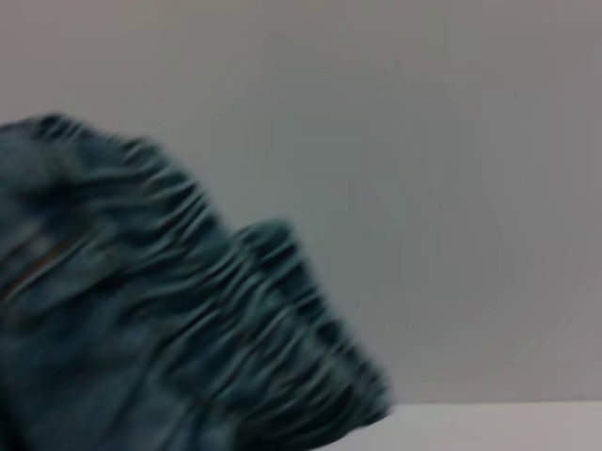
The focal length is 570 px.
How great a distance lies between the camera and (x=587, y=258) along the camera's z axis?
0.347 meters

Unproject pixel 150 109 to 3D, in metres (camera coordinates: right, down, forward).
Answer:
(-0.110, -0.083, 0.401)

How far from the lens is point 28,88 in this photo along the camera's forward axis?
0.426 metres

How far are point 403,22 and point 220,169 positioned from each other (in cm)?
15.8

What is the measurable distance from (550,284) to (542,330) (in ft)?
0.111

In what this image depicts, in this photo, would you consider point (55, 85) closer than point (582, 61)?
No

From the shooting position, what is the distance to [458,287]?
38.0 cm

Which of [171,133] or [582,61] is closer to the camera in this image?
[582,61]

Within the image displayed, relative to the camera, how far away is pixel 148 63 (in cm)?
38.8

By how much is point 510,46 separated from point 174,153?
23.1 cm

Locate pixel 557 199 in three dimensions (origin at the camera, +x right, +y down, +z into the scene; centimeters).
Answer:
(14.8, -1.6, 34.0)

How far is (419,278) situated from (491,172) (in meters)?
0.087

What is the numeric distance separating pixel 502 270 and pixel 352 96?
14.7 cm

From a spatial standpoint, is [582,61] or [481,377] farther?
[481,377]

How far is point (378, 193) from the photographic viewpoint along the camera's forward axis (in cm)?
37.3

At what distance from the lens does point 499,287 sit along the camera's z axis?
0.371 meters

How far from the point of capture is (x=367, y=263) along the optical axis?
1.293 ft

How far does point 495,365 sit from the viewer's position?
0.394 meters

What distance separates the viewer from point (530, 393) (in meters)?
0.393

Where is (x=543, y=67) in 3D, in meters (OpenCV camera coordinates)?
(0.130, -0.088, 0.317)

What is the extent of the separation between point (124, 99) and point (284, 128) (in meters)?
0.120
